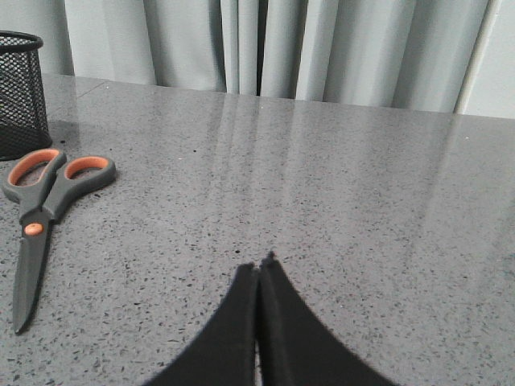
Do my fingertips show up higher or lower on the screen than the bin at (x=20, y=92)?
In the picture, the fingertips appear lower than the bin at (x=20, y=92).

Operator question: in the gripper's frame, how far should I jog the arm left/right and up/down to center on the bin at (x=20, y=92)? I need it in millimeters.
Shift 205 mm left and 25 mm up.

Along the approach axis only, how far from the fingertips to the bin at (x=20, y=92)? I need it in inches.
Estimated 10.1 in.

